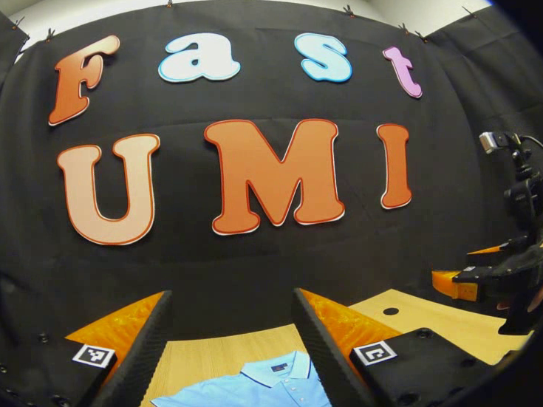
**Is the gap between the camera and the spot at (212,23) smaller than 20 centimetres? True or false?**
False.

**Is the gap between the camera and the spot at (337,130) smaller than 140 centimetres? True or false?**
True.

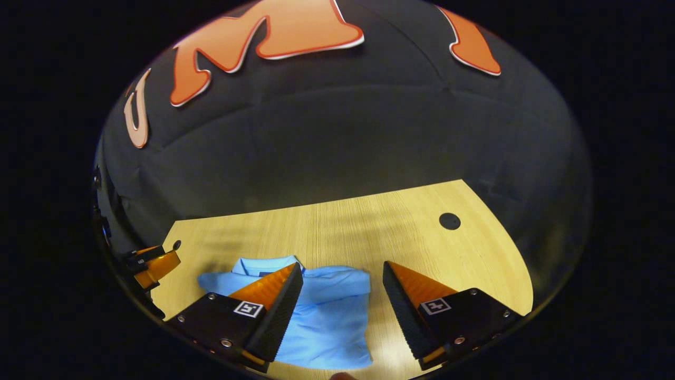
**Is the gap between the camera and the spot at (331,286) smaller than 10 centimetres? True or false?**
False.

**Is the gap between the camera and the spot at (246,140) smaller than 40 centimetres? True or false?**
True.

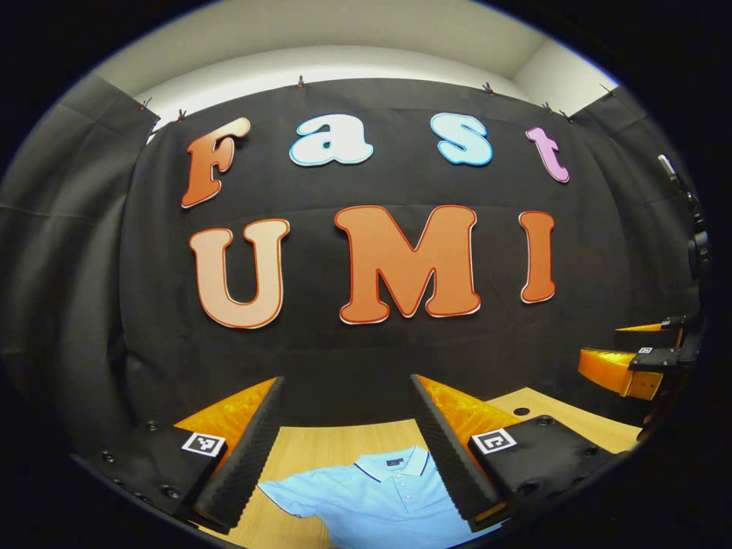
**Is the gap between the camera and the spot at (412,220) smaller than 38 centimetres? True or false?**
False.

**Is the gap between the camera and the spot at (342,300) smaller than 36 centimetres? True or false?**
False.

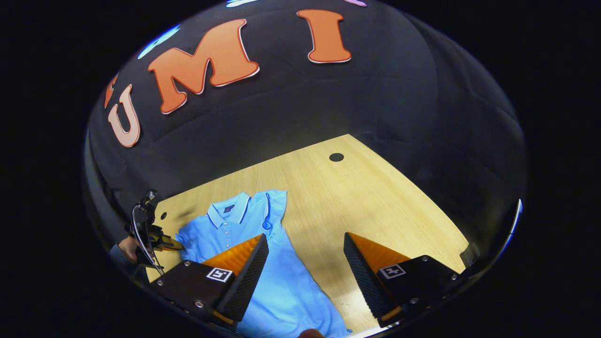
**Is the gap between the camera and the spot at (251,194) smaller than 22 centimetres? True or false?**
False.

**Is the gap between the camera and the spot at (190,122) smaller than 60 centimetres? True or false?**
True.

